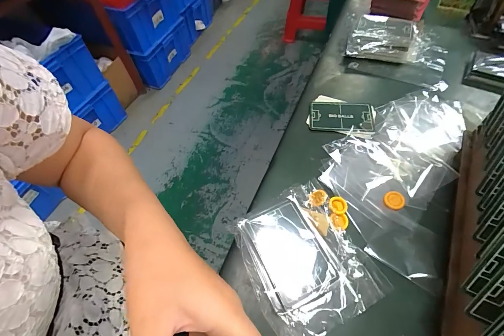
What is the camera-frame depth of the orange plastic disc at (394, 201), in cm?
28.9
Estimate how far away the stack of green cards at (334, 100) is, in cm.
36.2
